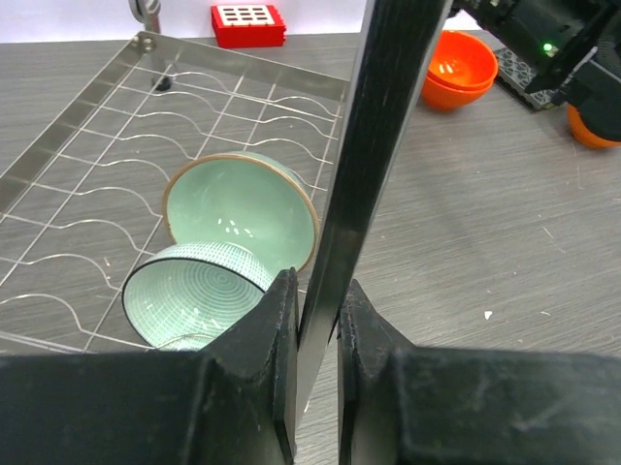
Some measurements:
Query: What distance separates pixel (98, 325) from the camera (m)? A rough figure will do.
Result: 0.35 m
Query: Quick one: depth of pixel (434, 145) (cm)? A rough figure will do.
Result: 55 cm
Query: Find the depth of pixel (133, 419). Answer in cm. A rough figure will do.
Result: 3 cm
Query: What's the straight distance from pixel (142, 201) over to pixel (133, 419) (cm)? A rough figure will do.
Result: 44 cm
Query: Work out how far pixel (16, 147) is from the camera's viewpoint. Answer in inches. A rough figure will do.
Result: 18 in
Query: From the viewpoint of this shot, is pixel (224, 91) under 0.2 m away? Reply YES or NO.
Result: NO
